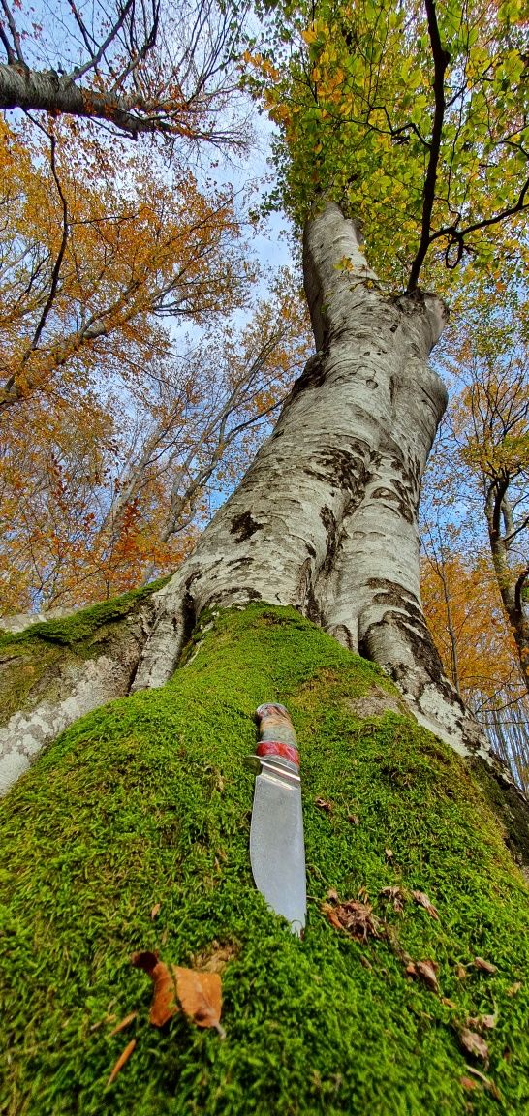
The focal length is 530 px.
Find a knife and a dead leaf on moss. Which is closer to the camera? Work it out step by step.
Knife: at (279, 818), depth: about 47.2 cm
Dead leaf on moss: at (183, 990), depth: about 32.0 cm
Depths: 32.0 < 47.2
Closer: dead leaf on moss
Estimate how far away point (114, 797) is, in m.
0.441
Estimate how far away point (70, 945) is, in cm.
33.9
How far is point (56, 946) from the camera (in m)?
0.338
